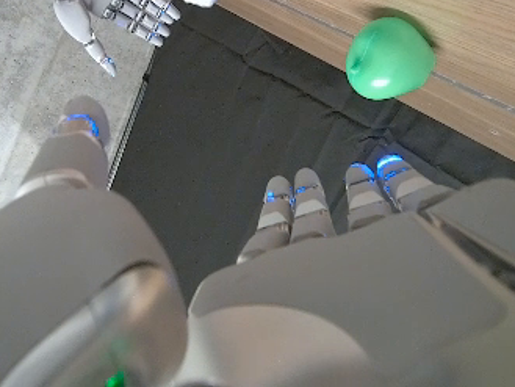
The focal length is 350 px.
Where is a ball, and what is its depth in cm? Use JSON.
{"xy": [392, 58], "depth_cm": 31.1}
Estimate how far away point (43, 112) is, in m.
1.059
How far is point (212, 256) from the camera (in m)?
1.044
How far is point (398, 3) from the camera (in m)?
0.301
